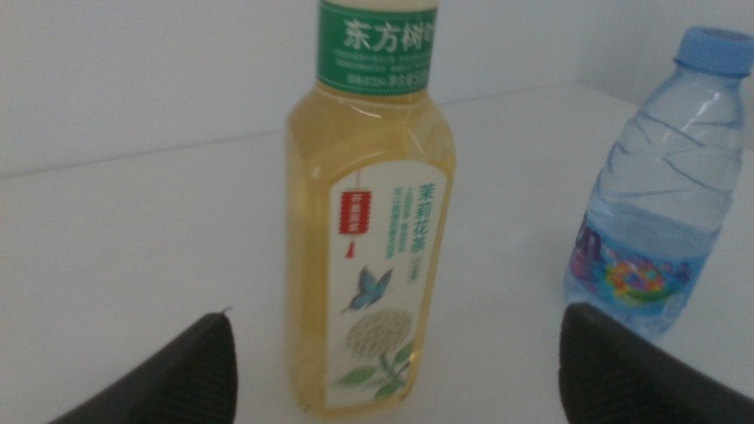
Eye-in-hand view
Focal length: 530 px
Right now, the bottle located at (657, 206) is 0.19 meters from the gripper tips.
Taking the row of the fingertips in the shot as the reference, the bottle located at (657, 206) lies above it.
